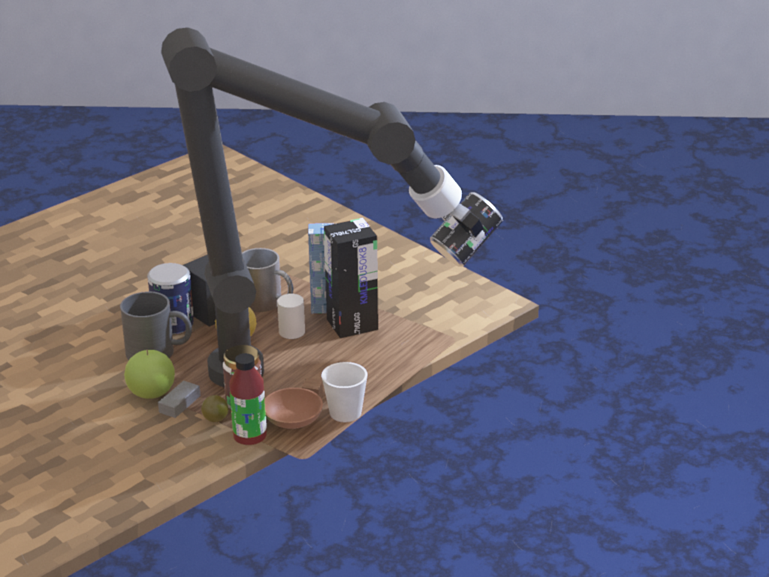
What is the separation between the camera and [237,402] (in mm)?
2549

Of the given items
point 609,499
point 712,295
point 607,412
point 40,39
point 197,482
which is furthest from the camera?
point 40,39

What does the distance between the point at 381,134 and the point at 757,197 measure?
299.8 centimetres

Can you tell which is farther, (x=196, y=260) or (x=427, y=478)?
(x=427, y=478)

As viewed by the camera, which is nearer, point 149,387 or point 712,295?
point 149,387

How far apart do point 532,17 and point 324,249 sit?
9.725 ft

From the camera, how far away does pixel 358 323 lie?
2852 millimetres

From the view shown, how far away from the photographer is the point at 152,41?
226.61 inches

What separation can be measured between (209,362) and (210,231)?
0.868 feet

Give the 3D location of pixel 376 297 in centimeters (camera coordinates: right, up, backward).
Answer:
(-1.4, -1.7, -284.0)

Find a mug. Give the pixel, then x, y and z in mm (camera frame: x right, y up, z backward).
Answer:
(266, 278), at (-213, 18, -2899)

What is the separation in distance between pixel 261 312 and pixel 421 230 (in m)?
2.186

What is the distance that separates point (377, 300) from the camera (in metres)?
2.843

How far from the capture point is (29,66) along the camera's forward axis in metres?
5.836

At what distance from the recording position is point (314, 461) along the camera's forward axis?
4.063 m

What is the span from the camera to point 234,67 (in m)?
2.446

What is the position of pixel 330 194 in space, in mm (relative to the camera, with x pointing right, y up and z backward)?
(-176, 309, -5295)

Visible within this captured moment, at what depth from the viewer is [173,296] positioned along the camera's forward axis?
111.22 inches
